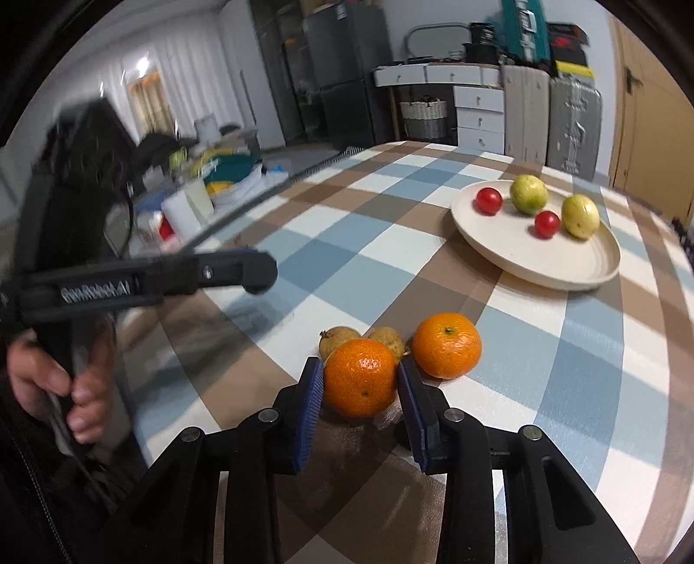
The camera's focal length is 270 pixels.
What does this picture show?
A black gripper closes around an orange fruit on a checked tablecloth, with more fruit nearby, a plate of red and green produce behind, and a room with suitcases and a white desk in the background.

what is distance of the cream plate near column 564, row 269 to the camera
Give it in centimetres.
about 20.2 centimeters

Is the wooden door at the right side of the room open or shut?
Shut

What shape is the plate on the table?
Round

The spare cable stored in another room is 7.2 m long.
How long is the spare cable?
7.2 m

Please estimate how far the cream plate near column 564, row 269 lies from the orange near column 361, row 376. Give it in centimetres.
about 22.7 centimeters

